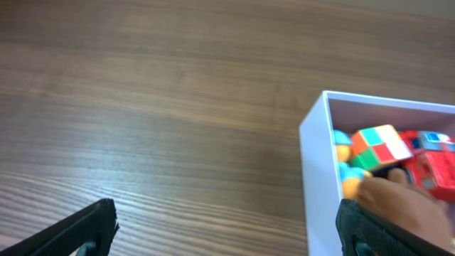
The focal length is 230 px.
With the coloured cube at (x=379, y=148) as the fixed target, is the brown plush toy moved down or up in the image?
Up.

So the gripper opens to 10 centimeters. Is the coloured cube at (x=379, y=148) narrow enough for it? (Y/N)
Y.

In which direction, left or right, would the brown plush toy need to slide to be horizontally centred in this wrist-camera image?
Left.

